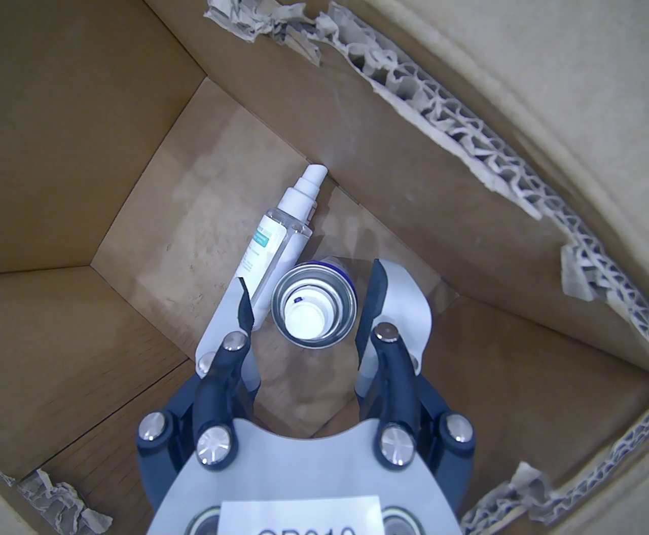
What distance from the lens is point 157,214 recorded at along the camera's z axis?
0.23 metres

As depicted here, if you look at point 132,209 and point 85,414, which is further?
point 132,209

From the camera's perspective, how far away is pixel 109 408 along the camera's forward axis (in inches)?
6.56

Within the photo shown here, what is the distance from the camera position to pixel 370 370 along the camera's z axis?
84 millimetres

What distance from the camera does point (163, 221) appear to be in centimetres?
23.4

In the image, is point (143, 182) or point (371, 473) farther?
point (143, 182)

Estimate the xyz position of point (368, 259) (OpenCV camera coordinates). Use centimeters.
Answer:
(4.6, -1.0, 21.6)

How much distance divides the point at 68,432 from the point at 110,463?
3.2cm

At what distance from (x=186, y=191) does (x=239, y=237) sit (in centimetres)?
6.8

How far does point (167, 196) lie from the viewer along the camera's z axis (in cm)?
23.0

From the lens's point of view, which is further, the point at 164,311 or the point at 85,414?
the point at 164,311

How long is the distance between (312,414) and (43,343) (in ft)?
0.74

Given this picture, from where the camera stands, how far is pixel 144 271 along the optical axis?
0.795 feet

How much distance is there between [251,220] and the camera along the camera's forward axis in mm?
222

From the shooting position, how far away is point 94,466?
0.444ft

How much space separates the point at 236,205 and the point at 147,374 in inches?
6.43

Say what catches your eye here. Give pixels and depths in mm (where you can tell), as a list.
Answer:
- metal spray can (314, 310)
- white spray bottle (275, 242): 177 mm

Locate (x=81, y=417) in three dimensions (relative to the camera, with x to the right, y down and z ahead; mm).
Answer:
(-151, 93, 150)
